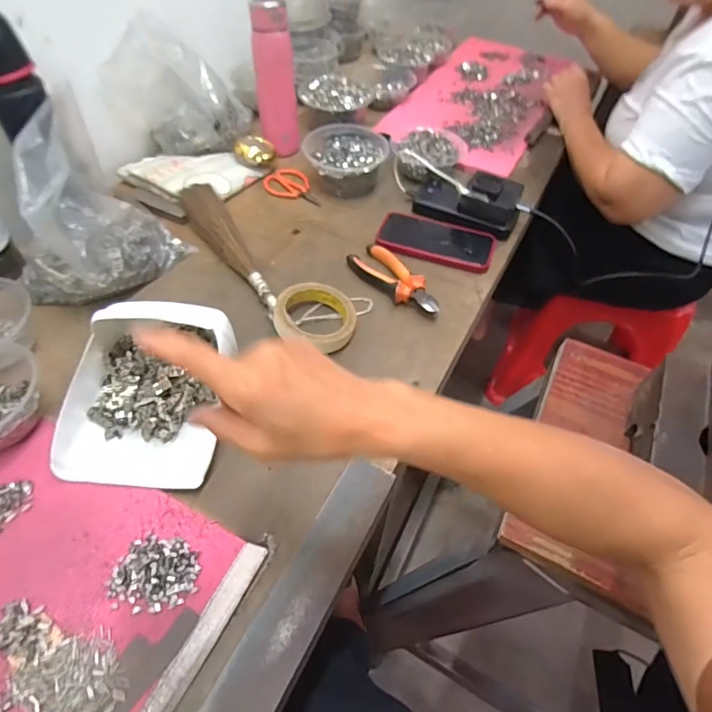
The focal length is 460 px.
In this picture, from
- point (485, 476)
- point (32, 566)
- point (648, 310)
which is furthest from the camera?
point (648, 310)

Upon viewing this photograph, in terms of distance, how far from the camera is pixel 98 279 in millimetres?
545

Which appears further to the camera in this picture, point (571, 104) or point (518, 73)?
point (518, 73)

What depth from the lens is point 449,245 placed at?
76.1 centimetres

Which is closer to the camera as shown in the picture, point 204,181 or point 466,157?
point 204,181

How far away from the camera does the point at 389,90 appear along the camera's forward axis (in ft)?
2.993

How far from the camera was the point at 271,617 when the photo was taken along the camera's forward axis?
38.0 centimetres

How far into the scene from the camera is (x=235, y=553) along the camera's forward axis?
0.405m

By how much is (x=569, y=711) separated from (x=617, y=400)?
0.708 metres

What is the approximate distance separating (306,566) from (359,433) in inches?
7.98

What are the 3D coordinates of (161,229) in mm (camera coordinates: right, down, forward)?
(-264, -172, 629)

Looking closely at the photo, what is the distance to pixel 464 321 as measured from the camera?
0.599 m

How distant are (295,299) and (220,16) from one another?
1.972 feet

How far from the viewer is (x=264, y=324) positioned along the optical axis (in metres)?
0.576

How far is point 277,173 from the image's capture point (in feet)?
2.525

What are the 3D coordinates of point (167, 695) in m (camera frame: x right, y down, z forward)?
(-0.140, 0.253, 0.346)

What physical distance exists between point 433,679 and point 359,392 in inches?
36.41

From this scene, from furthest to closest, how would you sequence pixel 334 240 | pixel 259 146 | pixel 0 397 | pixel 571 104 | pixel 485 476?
pixel 571 104, pixel 259 146, pixel 334 240, pixel 0 397, pixel 485 476

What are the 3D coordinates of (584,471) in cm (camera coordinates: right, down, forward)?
(13.9, 7.0, 28.3)

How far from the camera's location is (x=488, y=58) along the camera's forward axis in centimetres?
106.8

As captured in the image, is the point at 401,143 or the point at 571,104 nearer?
the point at 401,143

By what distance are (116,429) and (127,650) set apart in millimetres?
198

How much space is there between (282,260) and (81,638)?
1.542 ft
